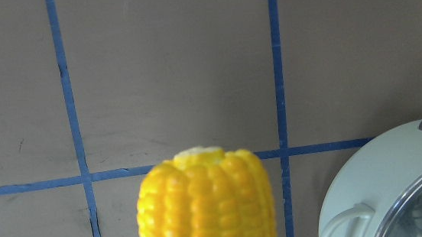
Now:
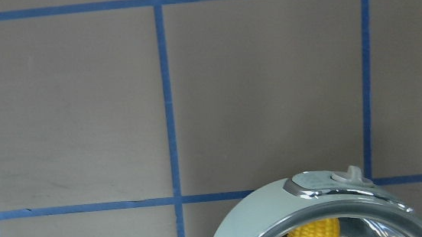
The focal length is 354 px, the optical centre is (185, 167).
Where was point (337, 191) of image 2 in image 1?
out of view
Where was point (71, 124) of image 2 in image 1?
[170, 74]
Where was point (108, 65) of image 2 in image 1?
[210, 6]
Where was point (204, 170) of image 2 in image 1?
[313, 118]
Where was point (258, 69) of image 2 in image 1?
[376, 3]
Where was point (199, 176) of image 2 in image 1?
[308, 126]
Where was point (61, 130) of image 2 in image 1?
[159, 82]
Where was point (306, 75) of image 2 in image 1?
out of view
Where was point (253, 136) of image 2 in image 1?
[368, 79]
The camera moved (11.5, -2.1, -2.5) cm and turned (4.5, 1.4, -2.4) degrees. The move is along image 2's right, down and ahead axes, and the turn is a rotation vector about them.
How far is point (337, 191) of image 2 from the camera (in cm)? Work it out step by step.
Match in image 1: out of view, so can't triangulate
Depth by eye ≈ 31.8 cm
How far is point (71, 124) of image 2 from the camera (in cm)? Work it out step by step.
Match in image 1: (170, 74)
Lens distortion: small
Corrected for the turn = (170, 74) rotated by (-4.5, -1.4, 2.4) degrees = (165, 102)
Shift in x = 165 - 71 = 94 px
Pixels from centre = 165 - 185 = -20 px
Depth = (focal length · move right - pixels from centre · move ahead) / shift = (354 · 11.5 - (-20) · (-2.5)) / 94 = (4071 - 50) / 94 = 4021 / 94 = 42.8 cm
